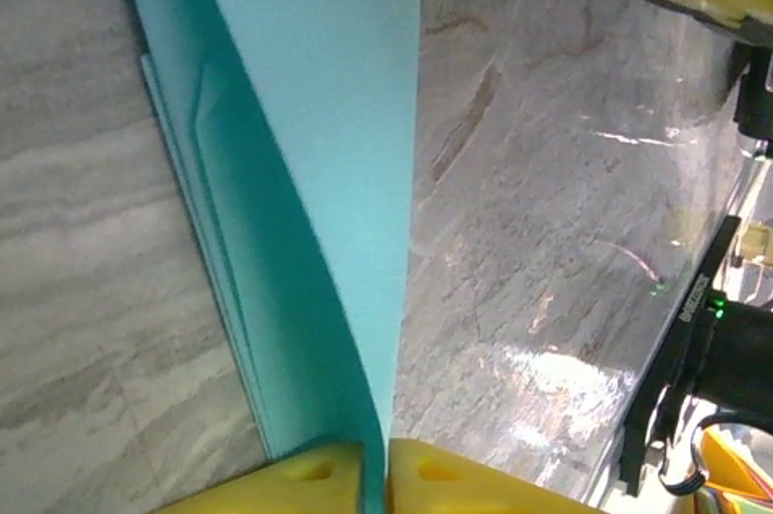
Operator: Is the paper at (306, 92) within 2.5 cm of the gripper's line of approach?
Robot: No
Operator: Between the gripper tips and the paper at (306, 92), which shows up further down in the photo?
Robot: The gripper tips
